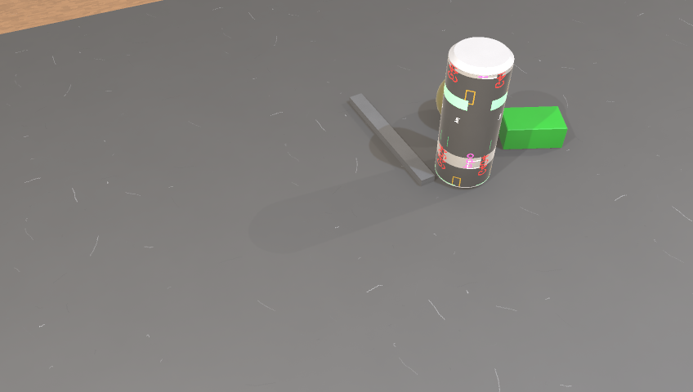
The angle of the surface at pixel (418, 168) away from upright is 89°.
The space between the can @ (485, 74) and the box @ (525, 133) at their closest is 0.028 m.
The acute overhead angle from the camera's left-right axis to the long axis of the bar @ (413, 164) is 63°.
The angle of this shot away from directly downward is 44°.
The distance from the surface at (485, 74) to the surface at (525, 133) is 0.139 m.
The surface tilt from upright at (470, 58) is 90°.
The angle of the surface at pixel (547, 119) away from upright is 90°.
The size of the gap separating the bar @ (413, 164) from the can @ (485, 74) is 0.005 m.
